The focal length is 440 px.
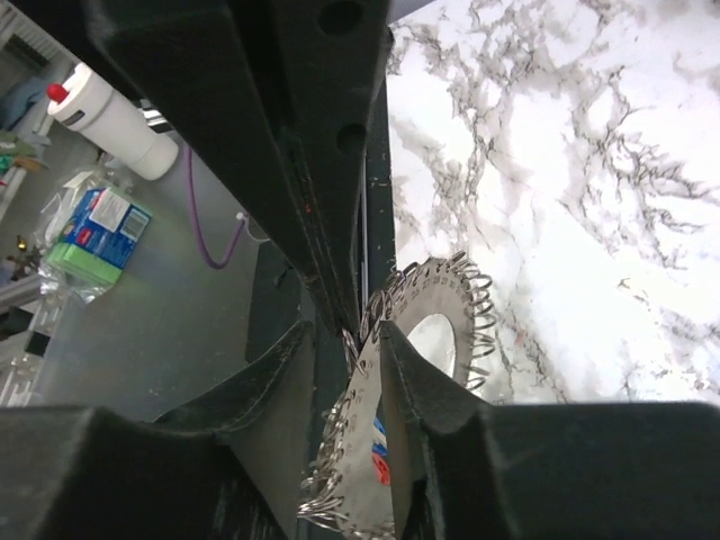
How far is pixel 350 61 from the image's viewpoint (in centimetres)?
8.5

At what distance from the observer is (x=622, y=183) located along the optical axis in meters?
0.326

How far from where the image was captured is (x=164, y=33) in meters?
0.067

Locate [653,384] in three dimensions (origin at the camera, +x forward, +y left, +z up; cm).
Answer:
(25.9, -17.2, -6.6)

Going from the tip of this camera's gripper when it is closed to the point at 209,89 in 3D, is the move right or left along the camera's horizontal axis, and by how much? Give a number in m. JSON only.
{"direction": "left", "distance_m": 0.022}

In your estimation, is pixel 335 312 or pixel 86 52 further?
pixel 335 312

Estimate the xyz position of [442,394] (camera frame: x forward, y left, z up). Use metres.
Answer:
(0.083, -0.015, -0.023)

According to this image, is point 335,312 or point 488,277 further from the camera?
point 488,277

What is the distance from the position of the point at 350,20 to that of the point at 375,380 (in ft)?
0.384

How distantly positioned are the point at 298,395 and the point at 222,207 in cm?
50.8

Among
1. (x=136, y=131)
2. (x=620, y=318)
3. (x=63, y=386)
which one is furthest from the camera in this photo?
(x=136, y=131)

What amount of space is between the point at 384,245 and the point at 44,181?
2310 mm

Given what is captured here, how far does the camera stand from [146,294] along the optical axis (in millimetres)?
566

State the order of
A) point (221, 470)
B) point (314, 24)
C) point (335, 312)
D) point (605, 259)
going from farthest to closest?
point (605, 259) → point (335, 312) → point (314, 24) → point (221, 470)

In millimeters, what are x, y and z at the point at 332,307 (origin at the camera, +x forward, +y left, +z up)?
(145, 10, -12)

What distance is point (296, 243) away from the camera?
0.124m

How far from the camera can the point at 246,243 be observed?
0.512 meters

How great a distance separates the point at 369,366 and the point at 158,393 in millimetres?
390

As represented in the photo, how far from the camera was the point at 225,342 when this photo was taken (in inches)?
17.79

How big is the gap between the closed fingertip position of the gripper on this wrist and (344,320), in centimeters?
0.4

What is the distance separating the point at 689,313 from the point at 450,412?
0.267 meters

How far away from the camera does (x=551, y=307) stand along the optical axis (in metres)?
0.310

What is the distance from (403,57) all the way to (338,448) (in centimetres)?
50.9

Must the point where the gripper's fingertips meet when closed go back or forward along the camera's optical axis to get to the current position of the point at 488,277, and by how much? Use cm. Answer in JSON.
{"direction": "forward", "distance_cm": 19.3}

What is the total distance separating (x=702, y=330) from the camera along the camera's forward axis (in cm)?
25.9

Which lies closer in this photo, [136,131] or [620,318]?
[620,318]

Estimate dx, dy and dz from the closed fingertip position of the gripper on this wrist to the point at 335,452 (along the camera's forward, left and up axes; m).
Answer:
(0.001, 0.003, -0.042)
